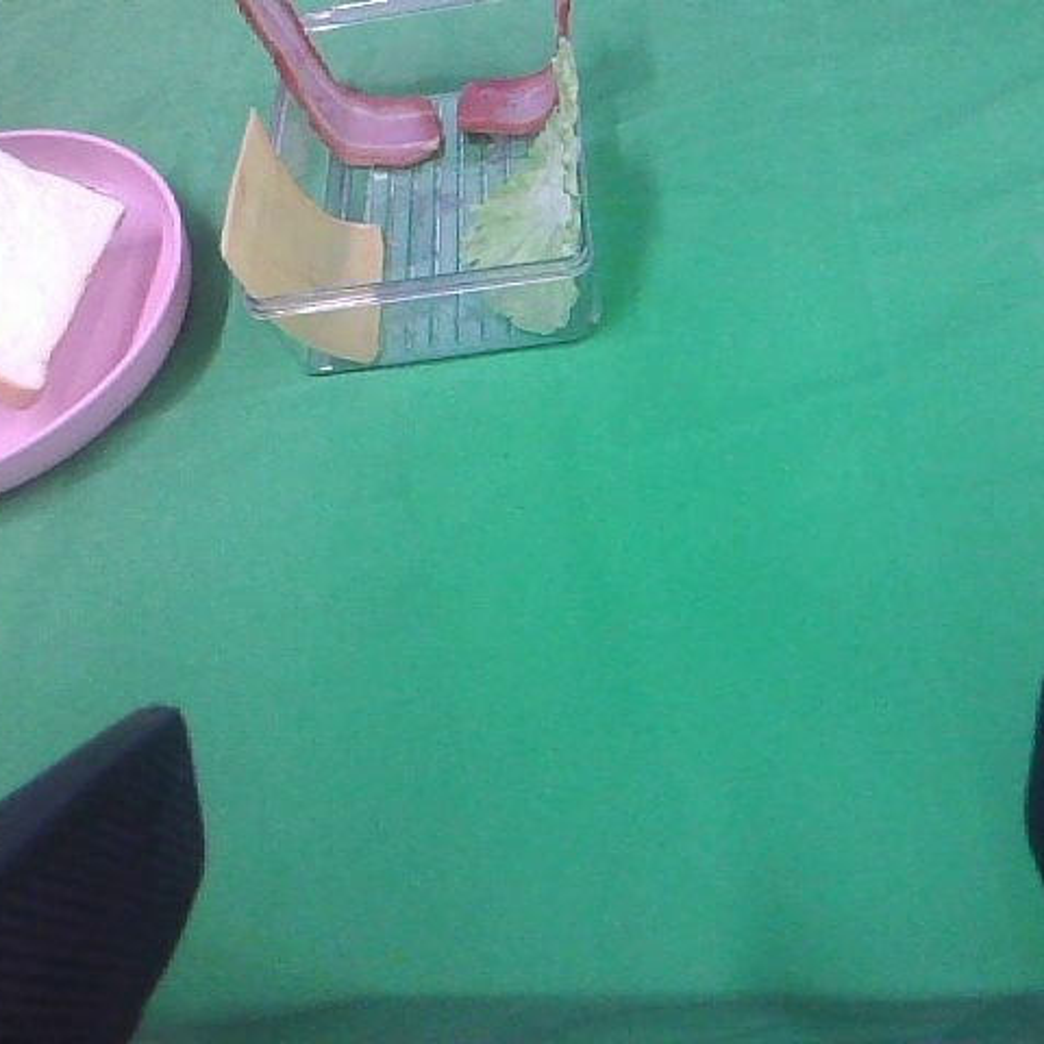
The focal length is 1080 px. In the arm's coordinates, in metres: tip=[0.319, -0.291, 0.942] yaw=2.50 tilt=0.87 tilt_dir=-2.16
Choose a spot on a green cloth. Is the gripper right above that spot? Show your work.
Green cloth: at (601, 664)
Where the gripper would land: (624, 961)
Gap right in the picture ≈ -0.006 m
Gap up in the picture ≈ 0.089 m
Picture right, in the arm's axes = (cos(yaw), sin(yaw)) = (cos(2.50), sin(2.50)) = (-0.801, 0.598)
Picture up, in the arm's axes = (-sin(yaw), cos(yaw)) = (-0.598, -0.801)
Move = gap right * picture right + gap up * picture up = -0.006 * (-0.801, 0.598) + 0.089 * (-0.598, -0.801) = (-0.048, -0.075) m
Goal = tip + move = (0.319, -0.291) + (-0.048, -0.075) = (0.271, -0.366) m
Length of the move = sqrt((-0.048)^2 + (-0.075)^2) = 0.089 m
Lined up (within 0.02 m)? 0.089 >= 0.02, so no
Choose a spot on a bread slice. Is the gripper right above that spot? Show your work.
Bread slice: at (1, 238)
Where the gripper would land: (624, 961)
Gap right in the picture ≈ -0.257 m
Gap up in the picture ≈ 0.287 m
Picture right, in the arm's axes = (cos(yaw), sin(yaw)) = (cos(2.50), sin(2.50)) = (-0.801, 0.598)
Picture up, in the arm's axes = (-sin(yaw), cos(yaw)) = (-0.598, -0.801)
Move = gap right * picture right + gap up * picture up = -0.257 * (-0.801, 0.598) + 0.287 * (-0.598, -0.801) = (0.034, -0.384) m
Goal = tip + move = (0.319, -0.291) + (0.034, -0.384) = (0.353, -0.675) m
Length of the move = sqrt(0.034^2 + (-0.384)^2) = 0.386 m
Lined up (within 0.02 m)? 0.386 >= 0.02, so no
